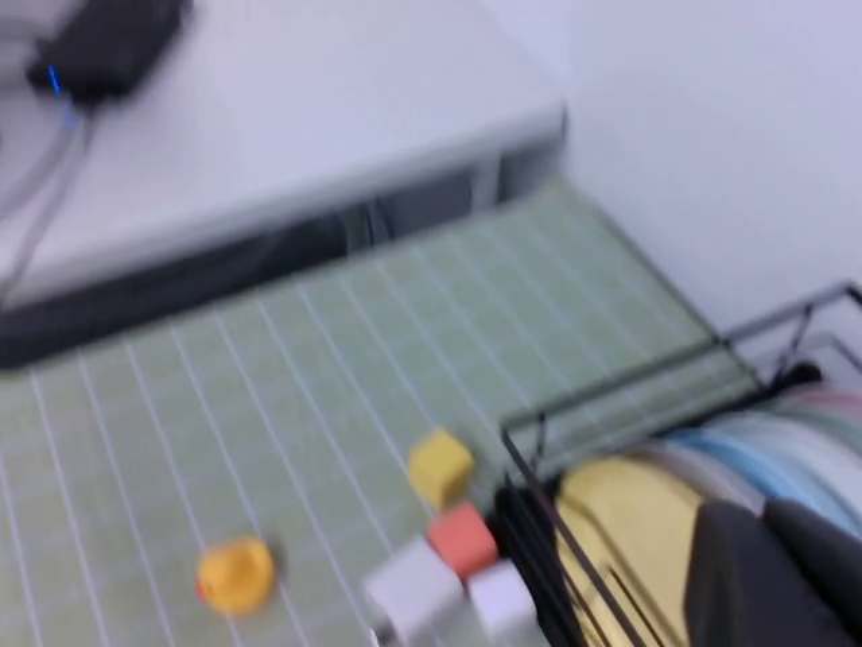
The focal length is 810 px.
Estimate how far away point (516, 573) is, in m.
0.524
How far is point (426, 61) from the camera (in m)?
0.898
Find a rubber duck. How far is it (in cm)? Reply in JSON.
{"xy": [237, 569], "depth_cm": 53.9}
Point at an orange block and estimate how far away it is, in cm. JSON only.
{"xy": [459, 535], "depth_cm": 53.6}
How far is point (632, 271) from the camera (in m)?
0.707
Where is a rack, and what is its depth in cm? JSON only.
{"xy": [791, 347], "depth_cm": 59.2}
